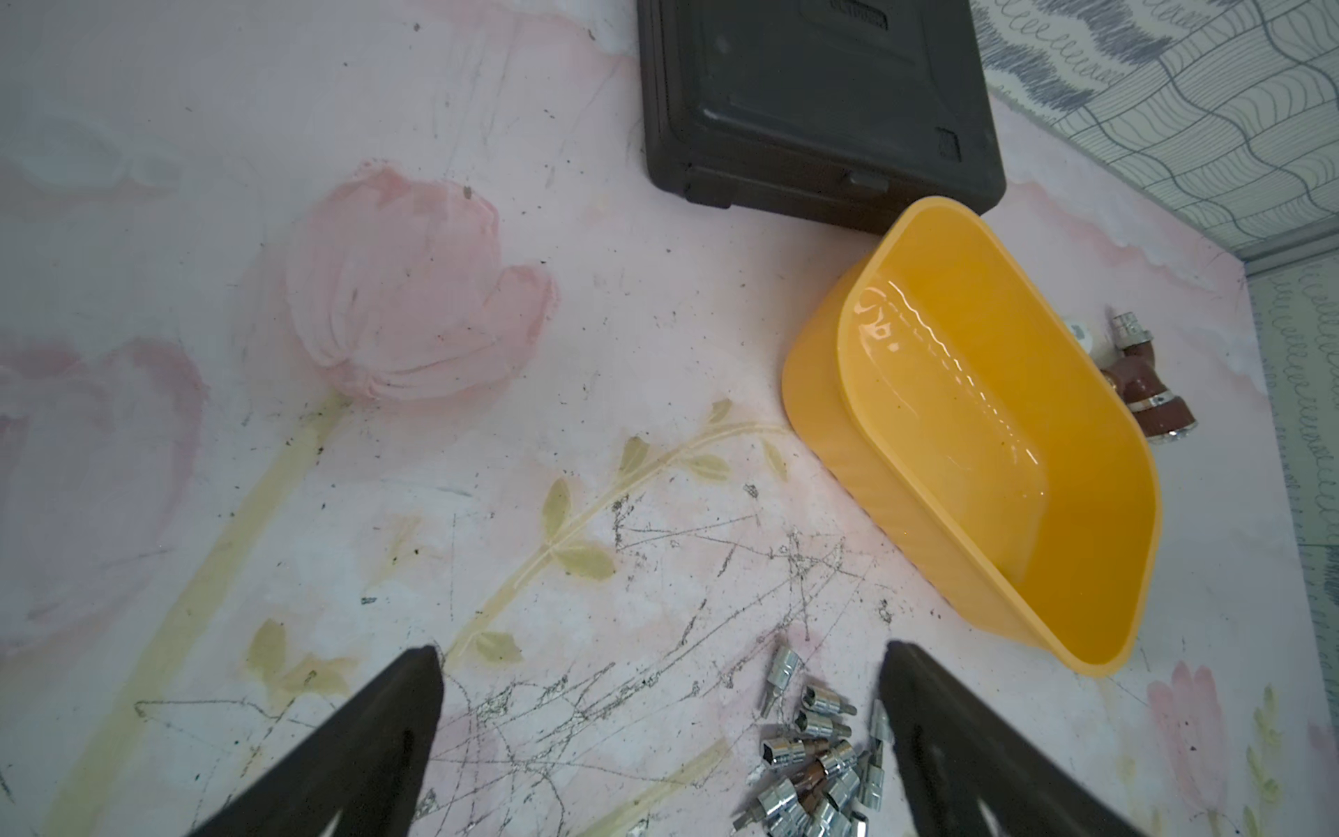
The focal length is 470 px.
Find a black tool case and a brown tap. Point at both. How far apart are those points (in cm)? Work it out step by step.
Black tool case: pixel (816, 106), depth ≈ 24.4 cm
Brown tap: pixel (1164, 416), depth ≈ 39.0 cm
Difference in the image plane ≈ 37.2 cm
Depth difference = 39.0 − 24.4 = 14.6 cm
Distance = √(difference in the image plane² + depth difference²) = √(37.2² + 14.6²) = 40.0 cm
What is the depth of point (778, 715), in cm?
24.2
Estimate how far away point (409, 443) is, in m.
0.203
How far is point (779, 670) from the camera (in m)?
0.241
